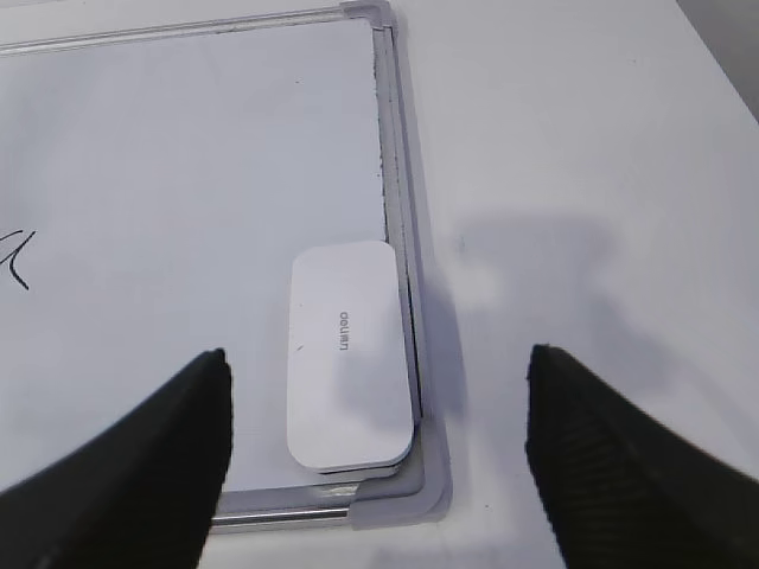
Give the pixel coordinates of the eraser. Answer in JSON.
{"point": [352, 357]}
